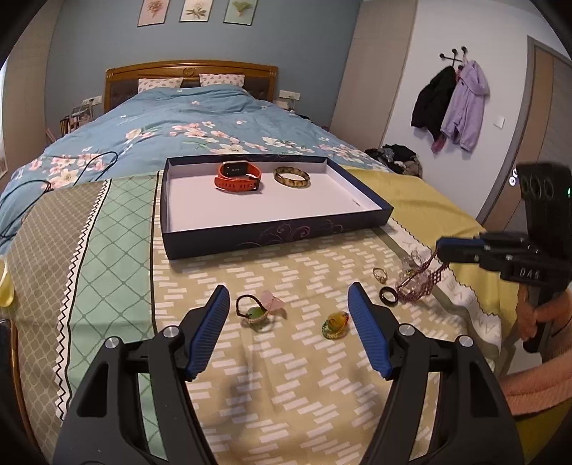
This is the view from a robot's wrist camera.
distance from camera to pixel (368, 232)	29.2 centimeters
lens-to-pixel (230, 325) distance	15.0 centimeters
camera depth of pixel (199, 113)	101.7 centimeters
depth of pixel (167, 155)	47.8 centimeters
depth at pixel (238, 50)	165.1 centimeters
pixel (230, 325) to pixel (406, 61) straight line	240.3 centimeters
